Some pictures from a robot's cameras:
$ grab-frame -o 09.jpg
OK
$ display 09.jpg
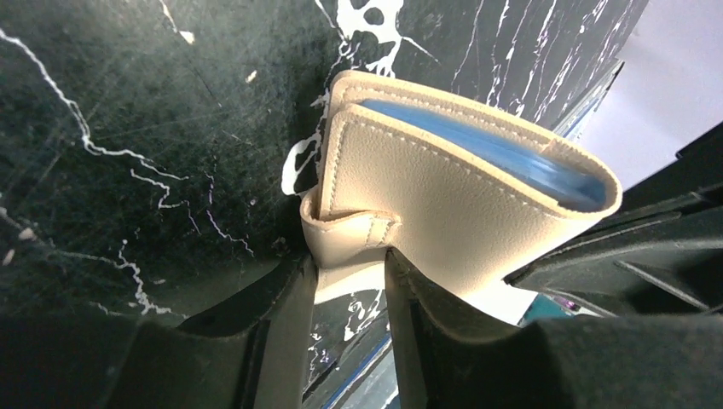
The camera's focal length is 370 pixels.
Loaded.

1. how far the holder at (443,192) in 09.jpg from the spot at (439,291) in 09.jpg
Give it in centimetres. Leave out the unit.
2.6
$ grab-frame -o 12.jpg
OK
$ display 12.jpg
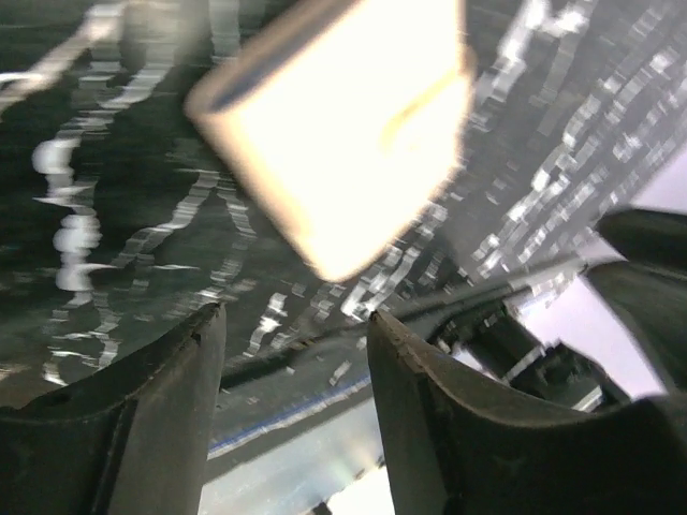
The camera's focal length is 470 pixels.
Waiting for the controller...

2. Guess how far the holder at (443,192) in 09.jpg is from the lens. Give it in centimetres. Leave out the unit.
9.9
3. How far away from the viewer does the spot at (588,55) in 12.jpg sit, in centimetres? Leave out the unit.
25.1
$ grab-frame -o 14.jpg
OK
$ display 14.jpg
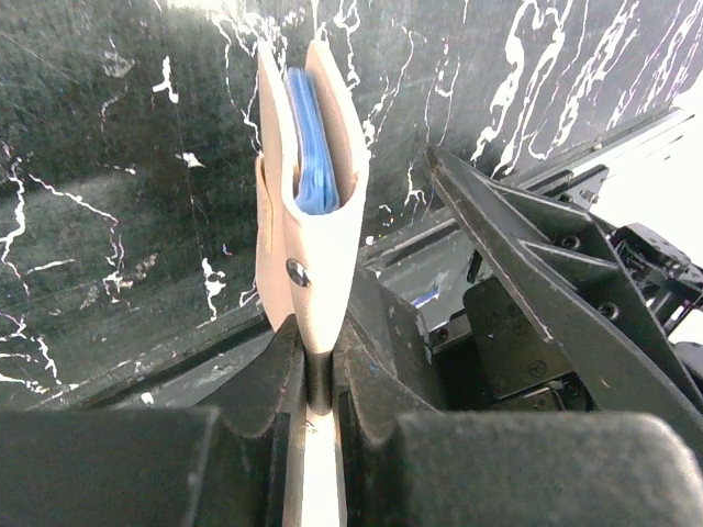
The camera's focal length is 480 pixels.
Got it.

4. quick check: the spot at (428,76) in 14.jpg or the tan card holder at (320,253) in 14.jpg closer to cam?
tan card holder at (320,253) in 14.jpg
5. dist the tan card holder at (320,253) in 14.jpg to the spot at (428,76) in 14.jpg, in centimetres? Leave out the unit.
19.5
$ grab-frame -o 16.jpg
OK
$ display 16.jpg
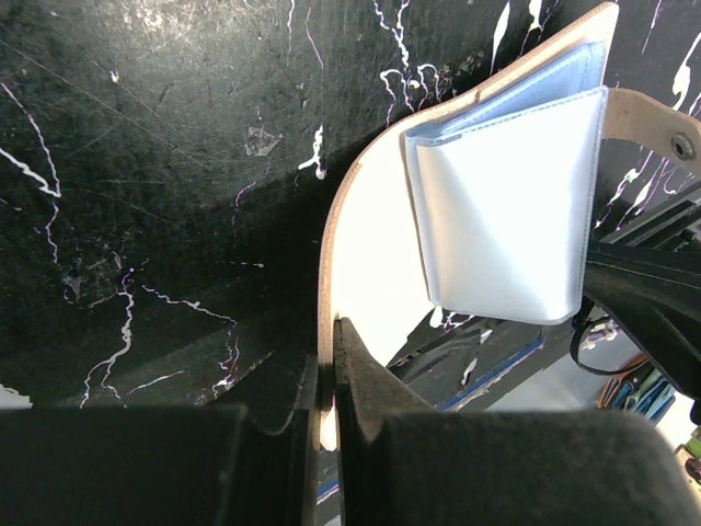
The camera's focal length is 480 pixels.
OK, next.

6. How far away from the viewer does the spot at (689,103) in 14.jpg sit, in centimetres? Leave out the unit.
58.3
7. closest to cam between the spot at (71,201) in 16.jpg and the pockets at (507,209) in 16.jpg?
spot at (71,201) in 16.jpg
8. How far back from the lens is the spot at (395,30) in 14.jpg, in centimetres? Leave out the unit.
22.2
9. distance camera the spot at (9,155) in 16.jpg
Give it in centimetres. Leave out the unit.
8.4
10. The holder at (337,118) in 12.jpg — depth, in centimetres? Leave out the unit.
13.1
